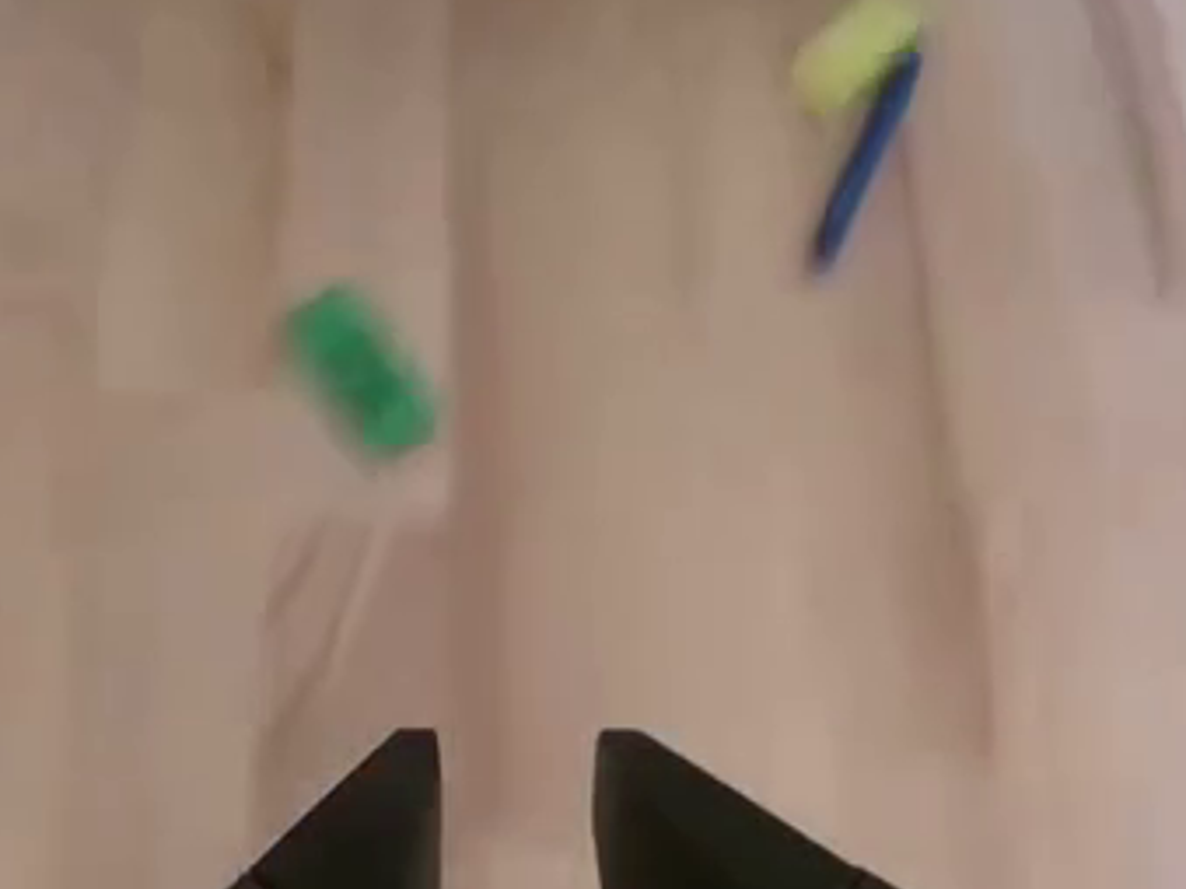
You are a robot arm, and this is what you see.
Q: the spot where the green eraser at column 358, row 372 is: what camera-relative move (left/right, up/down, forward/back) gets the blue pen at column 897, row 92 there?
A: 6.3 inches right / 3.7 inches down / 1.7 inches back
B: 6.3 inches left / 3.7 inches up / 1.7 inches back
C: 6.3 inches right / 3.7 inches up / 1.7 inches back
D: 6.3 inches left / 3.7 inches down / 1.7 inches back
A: D
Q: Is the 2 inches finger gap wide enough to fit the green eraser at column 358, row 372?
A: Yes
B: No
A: A
